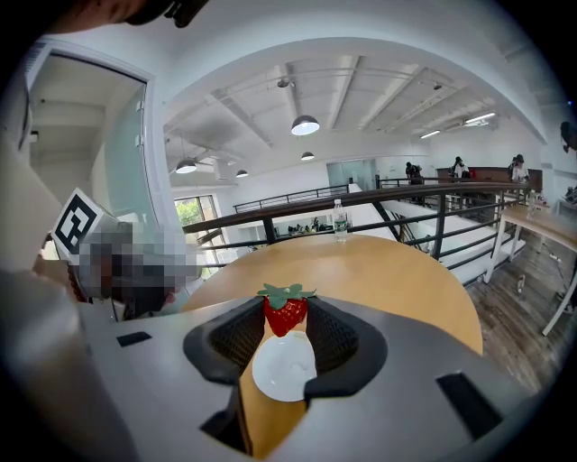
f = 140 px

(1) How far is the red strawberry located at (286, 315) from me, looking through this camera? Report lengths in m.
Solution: 0.10m.
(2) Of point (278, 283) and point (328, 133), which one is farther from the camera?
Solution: Point (328, 133).
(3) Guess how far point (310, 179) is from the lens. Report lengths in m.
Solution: 5.60m.
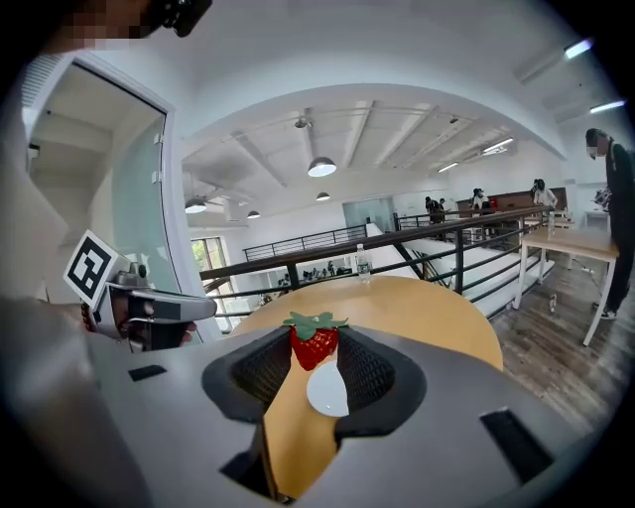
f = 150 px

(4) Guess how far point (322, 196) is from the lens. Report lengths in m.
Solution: 5.16m.
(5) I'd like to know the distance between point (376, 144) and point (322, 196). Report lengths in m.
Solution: 2.50m.
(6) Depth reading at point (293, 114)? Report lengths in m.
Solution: 2.01m.
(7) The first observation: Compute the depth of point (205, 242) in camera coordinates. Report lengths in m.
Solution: 4.74m.
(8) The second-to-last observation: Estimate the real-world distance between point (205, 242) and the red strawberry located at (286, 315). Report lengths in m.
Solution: 5.65m.
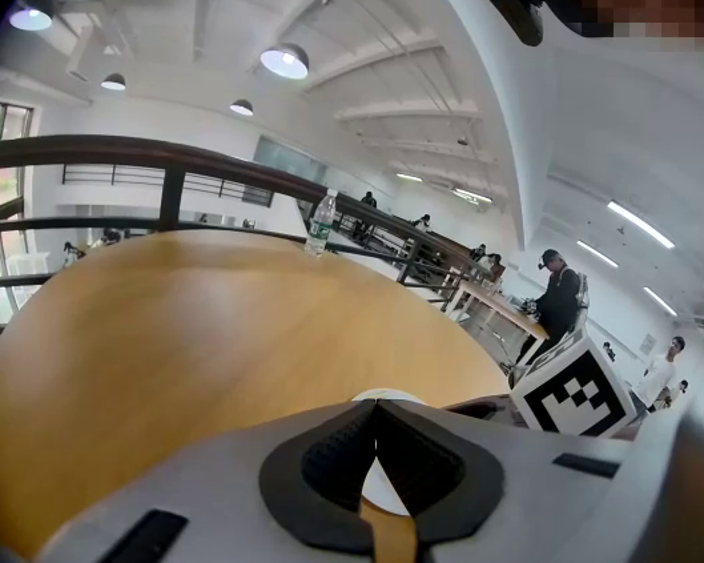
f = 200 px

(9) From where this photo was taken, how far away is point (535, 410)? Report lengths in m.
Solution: 0.09m.
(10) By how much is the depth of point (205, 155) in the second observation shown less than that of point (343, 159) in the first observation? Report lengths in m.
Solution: 2.57m.
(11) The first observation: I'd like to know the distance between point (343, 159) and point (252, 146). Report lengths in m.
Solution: 3.75m.
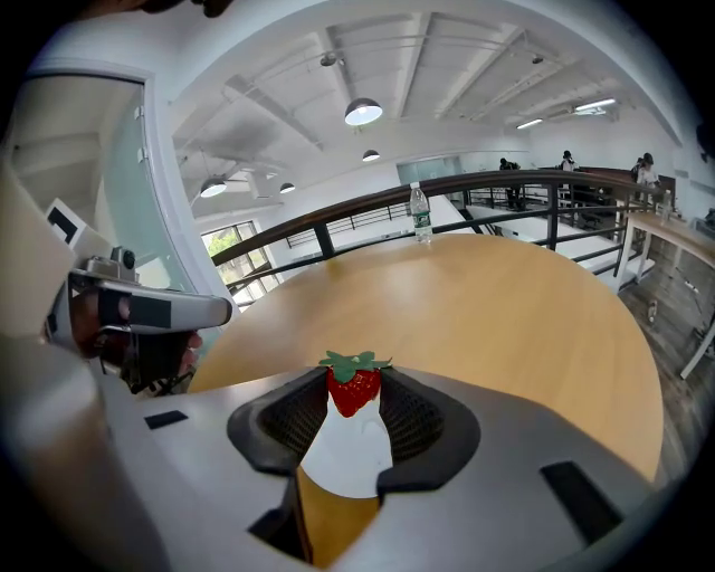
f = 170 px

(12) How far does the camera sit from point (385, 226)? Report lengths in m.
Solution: 5.47m.
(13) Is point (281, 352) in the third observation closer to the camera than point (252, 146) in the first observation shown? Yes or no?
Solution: Yes.
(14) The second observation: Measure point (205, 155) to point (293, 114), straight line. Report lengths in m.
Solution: 2.15m.
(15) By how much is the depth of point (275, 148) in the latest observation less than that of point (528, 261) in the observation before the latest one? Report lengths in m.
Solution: 0.78m.
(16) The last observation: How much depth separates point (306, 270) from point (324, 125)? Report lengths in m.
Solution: 2.68m.
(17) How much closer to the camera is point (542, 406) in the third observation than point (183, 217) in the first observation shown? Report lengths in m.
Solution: 4.26m.
